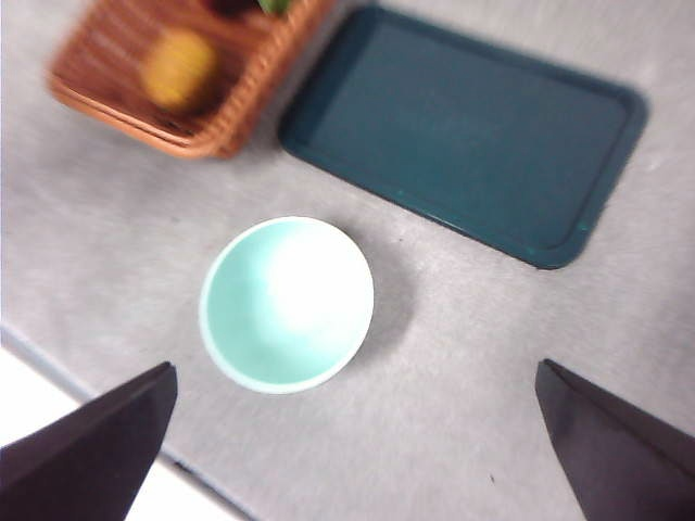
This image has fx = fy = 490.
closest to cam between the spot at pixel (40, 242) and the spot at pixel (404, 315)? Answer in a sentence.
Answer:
Of the spot at pixel (40, 242) and the spot at pixel (404, 315), the shallower in depth is the spot at pixel (404, 315).
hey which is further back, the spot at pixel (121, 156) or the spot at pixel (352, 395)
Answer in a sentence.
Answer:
From the camera's viewpoint, the farther of the spot at pixel (121, 156) and the spot at pixel (352, 395) is the spot at pixel (121, 156).
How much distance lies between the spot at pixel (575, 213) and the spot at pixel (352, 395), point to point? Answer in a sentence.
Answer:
The segment joining the spot at pixel (575, 213) and the spot at pixel (352, 395) has a length of 0.210 metres.
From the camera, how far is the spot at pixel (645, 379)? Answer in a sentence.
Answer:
The camera is separated from the spot at pixel (645, 379) by 0.324 metres.
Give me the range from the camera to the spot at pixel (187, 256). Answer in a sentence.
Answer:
The distance from the camera to the spot at pixel (187, 256) comes out to 0.411 metres.
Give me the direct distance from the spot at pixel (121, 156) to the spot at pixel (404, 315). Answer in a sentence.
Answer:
The spot at pixel (121, 156) and the spot at pixel (404, 315) sit about 0.301 metres from each other.
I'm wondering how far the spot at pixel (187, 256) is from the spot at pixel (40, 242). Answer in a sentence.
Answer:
A string stretched from the spot at pixel (40, 242) to the spot at pixel (187, 256) would measure 0.144 metres.
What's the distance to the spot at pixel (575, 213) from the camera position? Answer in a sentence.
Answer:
Relative to the camera, the spot at pixel (575, 213) sits at a depth of 0.361 metres.
